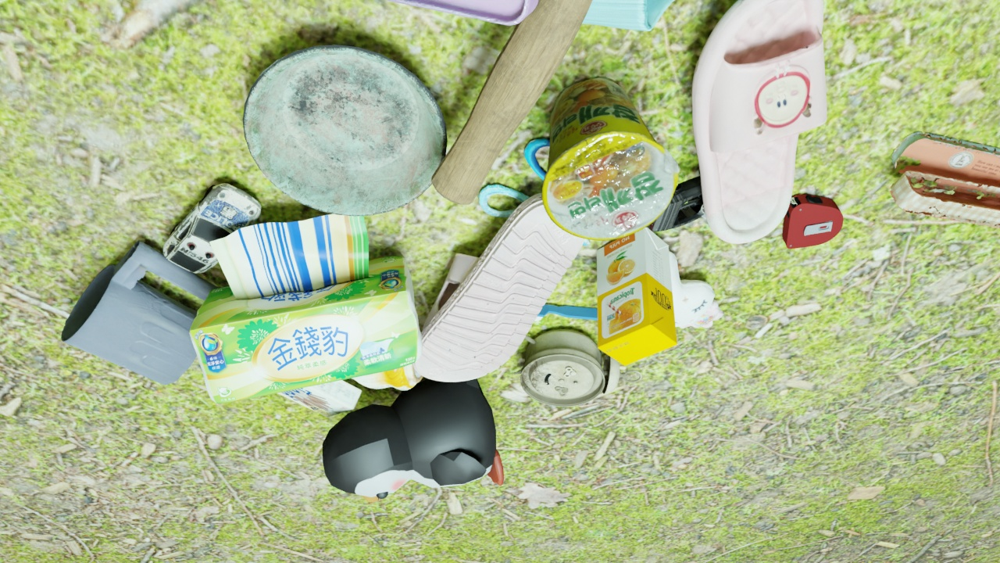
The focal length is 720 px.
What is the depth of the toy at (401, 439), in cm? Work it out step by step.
Edge pixels: (322, 449), (495, 428)
Actual span across the view ≈ 19.2 cm
Span in the image = √((495 - 322)² + (449 - 428)²) = 174 px
Distance from the camera = focal length · actual span / span in the image = 720 · 19.2 / 174 = 79.4 cm
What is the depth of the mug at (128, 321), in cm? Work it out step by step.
Edge pixels: (74, 305), (195, 357)
Actual span across the view ≈ 12.9 cm
Span in the image = √((195 - 74)² + (357 - 305)²) = 132 px
Distance from the camera = focal length · actual span / span in the image = 720 · 12.9 / 132 = 70.4 cm
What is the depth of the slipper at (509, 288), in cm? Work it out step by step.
Edge pixels: (557, 225), (436, 381)
Actual span across the view ≈ 19.3 cm
Span in the image = √((557 - 436)² + (381 - 225)²) = 197 px
Distance from the camera = focal length · actual span / span in the image = 720 · 19.3 / 197 = 70.5 cm
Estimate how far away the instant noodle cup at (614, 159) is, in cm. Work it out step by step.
Edge pixels: (562, 91), (655, 220)
Actual span across the view ≈ 12.5 cm
Span in the image = √((655 - 562)² + (220 - 91)²) = 159 px
Distance from the camera = focal length · actual span / span in the image = 720 · 12.5 / 159 = 56.6 cm
